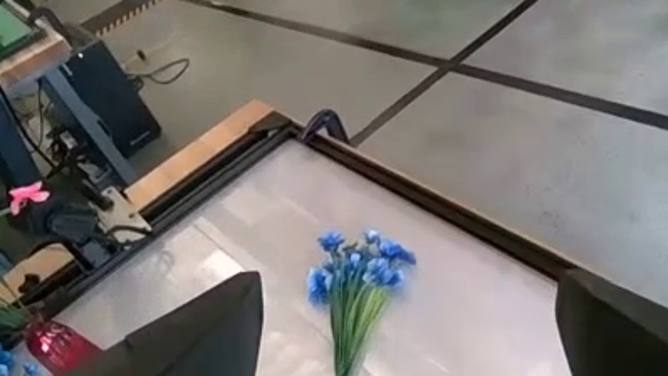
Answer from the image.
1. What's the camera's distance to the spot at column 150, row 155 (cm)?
around 295.1 cm
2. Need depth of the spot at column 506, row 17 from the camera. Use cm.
around 273.4 cm
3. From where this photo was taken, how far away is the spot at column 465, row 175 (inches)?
around 79.7 in
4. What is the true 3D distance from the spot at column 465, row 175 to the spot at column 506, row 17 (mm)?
around 1145 mm
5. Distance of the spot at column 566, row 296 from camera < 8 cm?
no
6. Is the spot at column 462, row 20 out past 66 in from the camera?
yes
